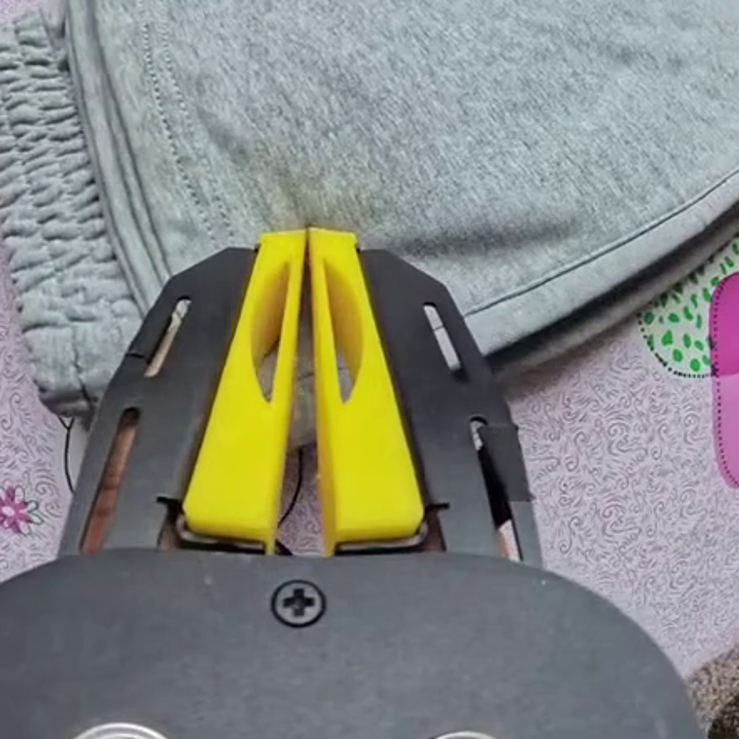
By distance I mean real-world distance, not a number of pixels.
how far away is point (667, 161) from point (622, 330)
Reply in plain English.
Answer: Looks like 8.0 centimeters.
Is it point (278, 224) or point (667, 161) that's farther from the camera? Reply in plain English.
Answer: Point (667, 161) is farther.
Measure the straight-line distance from point (363, 183) to point (311, 122). Reply in plain English.
Answer: Somewhere around 3.0 centimeters.
What's the depth to point (656, 168)? Reply in plain English.
Answer: Close to 18.0 centimeters.
Find how much deeper point (622, 330) is than point (363, 183) in this image. Reply in plain English.
Answer: Depth difference is 4.7 centimeters.
Find out if point (311, 122) is farther than 20 centimeters from the camera
(yes/no)
Answer: no
How far off is point (20, 114) from point (278, 224)? Reply in plain English.
Answer: That's roughly 11.4 centimeters.
